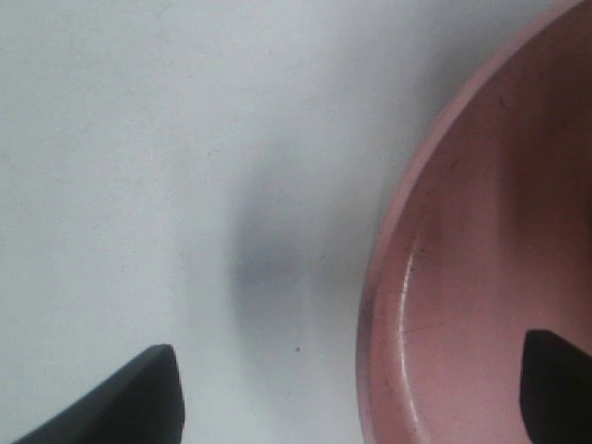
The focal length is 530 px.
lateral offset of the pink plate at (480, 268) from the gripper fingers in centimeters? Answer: right 4.3
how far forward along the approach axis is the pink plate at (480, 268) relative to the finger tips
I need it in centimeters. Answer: 4.4
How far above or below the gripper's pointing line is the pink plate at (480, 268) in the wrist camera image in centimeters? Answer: up 0.6
